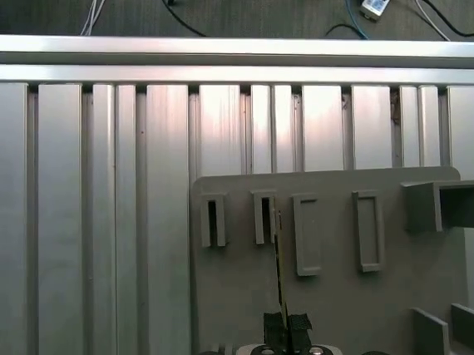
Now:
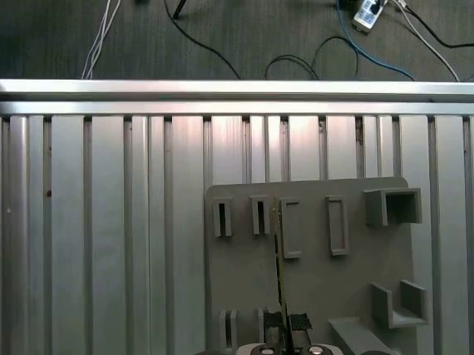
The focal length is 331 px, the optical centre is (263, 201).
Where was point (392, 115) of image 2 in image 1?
[438, 86]
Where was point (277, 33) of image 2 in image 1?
[279, 20]
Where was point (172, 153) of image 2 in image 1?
[147, 134]
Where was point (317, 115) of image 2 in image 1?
[339, 86]
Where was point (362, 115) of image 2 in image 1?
[400, 86]
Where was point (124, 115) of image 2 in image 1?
[82, 84]
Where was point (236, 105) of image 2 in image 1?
[233, 71]
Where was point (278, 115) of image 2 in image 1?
[289, 85]
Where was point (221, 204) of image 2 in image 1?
[211, 202]
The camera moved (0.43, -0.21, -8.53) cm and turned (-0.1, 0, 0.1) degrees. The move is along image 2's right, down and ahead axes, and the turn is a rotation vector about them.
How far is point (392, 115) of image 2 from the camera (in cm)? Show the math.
Match in image 1: (438, 86)
Lens distortion: small
Without the rotation = (438, 86) rotated by (0.1, 0, -0.1) degrees = (438, 85)
Disparity in x = 438 - 392 = 46 px
Pixels from centre = 438 - 263 = 175 px
Depth = (focal length * move right - pixels from centre * move ahead) / disparity = (331 * 0.43 - 175 * (-8.53)) / 46 = (142.33 - (-1492.75)) / 46 = 1635.08 / 46 = 35.5 cm
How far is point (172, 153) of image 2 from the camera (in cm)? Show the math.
Match in image 1: (147, 134)
Lens distortion: small
Without the rotation = (147, 134) rotated by (0.1, 0, -0.1) degrees = (147, 134)
Disparity in x = 147 - 172 = -25 px
Pixels from centre = 147 - 263 = -116 px
Depth = (focal length * move right - pixels from centre * move ahead) / disparity = (331 * 0.43 - (-116) * (-8.53)) / (-25) = (142.33 - 989.48) / (-25) = -847.15 / (-25) = 33.9 cm
